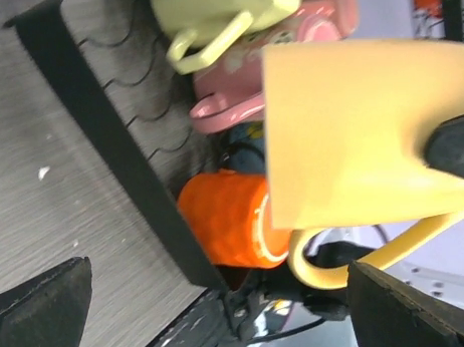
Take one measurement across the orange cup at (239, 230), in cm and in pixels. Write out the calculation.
Physical size ~ 9.4 cm
Endpoints: (213, 173), (256, 267)
Apparent size = sqrt((256 - 213)**2 + (267 - 173)**2) = 103 px
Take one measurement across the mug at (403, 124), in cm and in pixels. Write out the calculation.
Physical size ~ 9.3 cm
Endpoints: (402, 40), (407, 253)
Apparent size = sqrt((407 - 402)**2 + (253 - 40)**2) = 213 px
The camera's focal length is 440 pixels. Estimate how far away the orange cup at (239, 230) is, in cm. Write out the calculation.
Distance from the camera = focal length * physical size / apparent size = 440 * 9.4 / 103 = 40.2 cm
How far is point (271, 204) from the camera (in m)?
0.170
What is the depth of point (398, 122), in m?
0.155
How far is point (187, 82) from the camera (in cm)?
42.8
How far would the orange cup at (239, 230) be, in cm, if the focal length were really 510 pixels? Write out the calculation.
Distance from the camera = focal length * physical size / apparent size = 510 * 9.4 / 103 = 46.5 cm
